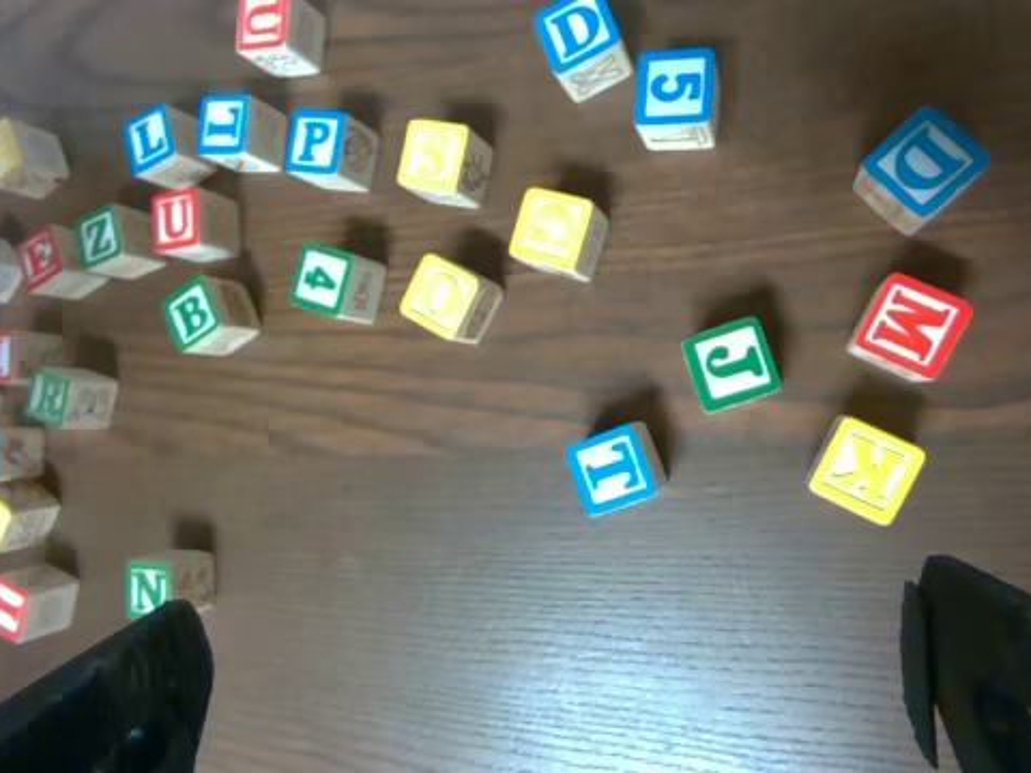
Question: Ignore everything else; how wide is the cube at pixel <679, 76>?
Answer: 0.032 metres

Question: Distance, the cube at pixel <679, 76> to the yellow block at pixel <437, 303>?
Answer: 0.136 metres

